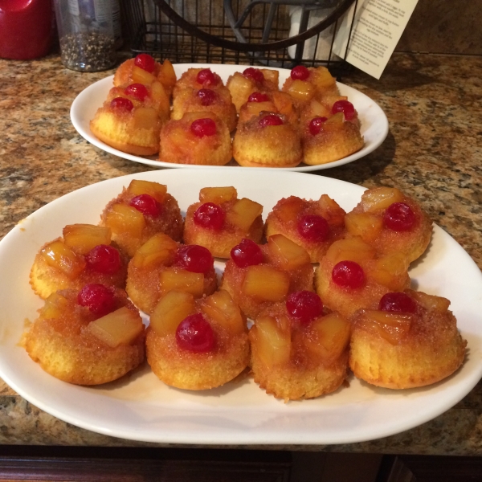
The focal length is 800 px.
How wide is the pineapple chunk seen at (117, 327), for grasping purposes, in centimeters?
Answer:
~2.1 centimeters
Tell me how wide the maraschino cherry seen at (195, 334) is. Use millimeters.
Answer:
~24 millimeters
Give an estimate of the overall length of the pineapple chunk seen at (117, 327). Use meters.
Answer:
~0.033 meters
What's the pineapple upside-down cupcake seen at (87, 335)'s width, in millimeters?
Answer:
~76 millimeters
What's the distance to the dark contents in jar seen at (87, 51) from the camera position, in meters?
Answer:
~0.897 meters
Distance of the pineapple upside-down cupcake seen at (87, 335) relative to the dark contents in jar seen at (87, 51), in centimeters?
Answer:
~48.8 centimeters
